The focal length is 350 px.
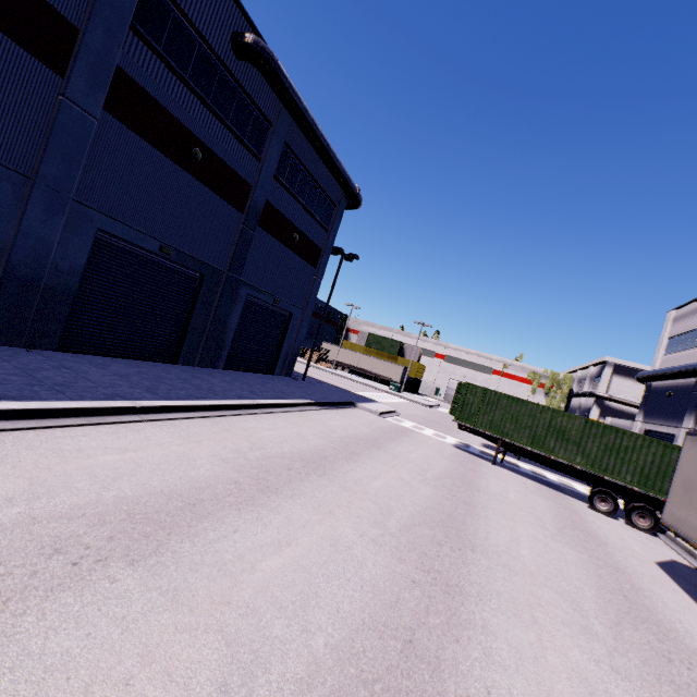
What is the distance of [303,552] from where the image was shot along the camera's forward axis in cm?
537

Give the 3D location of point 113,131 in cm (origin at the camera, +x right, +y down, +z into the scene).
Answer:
(-772, -715, 1147)

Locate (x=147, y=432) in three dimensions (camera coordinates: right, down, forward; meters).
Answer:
(-4.63, 1.94, 8.02)

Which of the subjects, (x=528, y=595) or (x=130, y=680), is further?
(x=528, y=595)

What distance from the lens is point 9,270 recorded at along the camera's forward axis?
9.95 meters

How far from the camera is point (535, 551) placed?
8.28 meters

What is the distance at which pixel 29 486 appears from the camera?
16.1ft

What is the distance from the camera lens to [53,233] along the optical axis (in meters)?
10.6

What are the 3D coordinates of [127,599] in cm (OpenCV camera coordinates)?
(-229, 261, 362)

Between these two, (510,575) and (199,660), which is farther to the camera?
(510,575)

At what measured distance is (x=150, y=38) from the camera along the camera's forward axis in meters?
11.8

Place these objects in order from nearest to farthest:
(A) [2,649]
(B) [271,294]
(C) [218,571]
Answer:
(A) [2,649] → (C) [218,571] → (B) [271,294]

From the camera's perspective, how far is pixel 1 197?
9.55m

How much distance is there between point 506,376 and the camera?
64125mm

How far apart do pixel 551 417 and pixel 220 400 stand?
1468 centimetres

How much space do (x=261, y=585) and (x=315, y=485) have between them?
145 inches

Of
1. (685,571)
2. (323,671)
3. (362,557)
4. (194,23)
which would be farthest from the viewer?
(194,23)

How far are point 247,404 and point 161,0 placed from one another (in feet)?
46.2

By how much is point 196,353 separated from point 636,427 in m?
35.2

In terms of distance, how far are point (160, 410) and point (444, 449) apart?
530 inches

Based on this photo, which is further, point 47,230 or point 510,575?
point 47,230

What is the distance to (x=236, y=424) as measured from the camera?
10852 mm

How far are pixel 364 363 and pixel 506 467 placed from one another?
40.8 m
